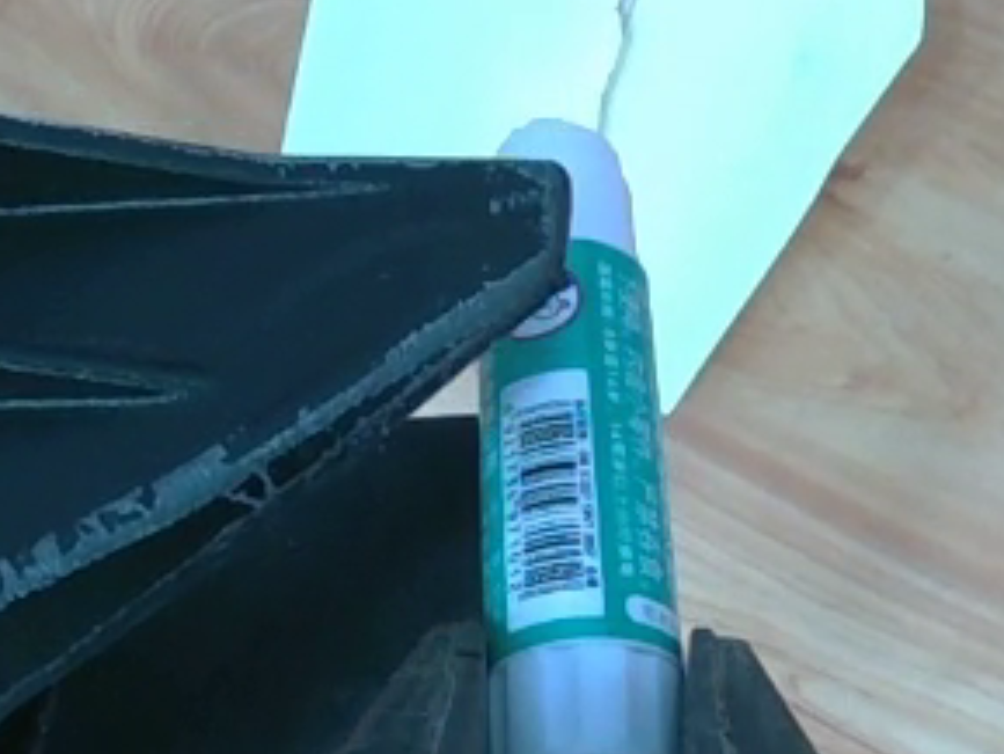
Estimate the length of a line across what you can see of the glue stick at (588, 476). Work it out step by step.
True size ≈ 1.8 cm
Opposite edges: (485, 481), (662, 473)
Size in pixels = √((662 - 485)² + (481 - 473)²) = 177 px
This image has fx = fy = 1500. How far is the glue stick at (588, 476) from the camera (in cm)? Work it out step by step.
Distance = focal length · true size / size in pixels = 1500 · 1.8 / 177 = 15.3 cm
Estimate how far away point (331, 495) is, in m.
0.18
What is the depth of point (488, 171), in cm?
13.6
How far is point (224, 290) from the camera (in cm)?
13.4
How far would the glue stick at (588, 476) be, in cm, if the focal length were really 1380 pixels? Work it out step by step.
Distance = focal length · true size / size in pixels = 1380 · 1.8 / 177 = 14.0 cm
